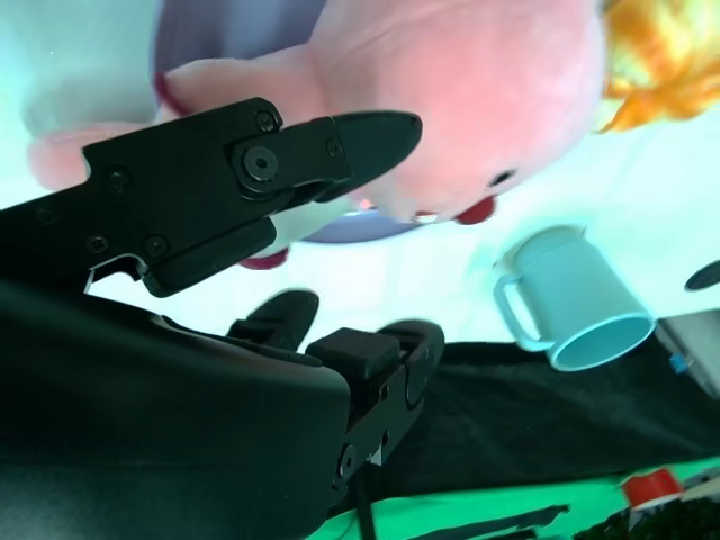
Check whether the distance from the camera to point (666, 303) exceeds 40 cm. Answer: Yes.
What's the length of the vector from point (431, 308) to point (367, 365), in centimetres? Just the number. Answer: 31.8
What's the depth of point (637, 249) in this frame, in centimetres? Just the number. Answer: 40.9
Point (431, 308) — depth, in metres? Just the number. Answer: 0.420
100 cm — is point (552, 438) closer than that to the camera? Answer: Yes.
